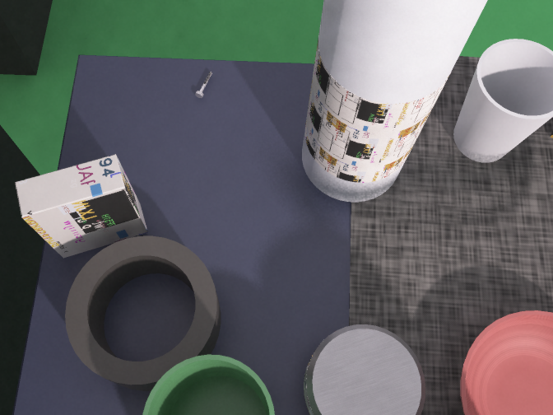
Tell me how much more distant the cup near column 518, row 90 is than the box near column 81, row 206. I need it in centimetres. 8.9 cm
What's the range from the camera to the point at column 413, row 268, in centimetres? 47.9 cm
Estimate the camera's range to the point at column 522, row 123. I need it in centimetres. 43.7 cm
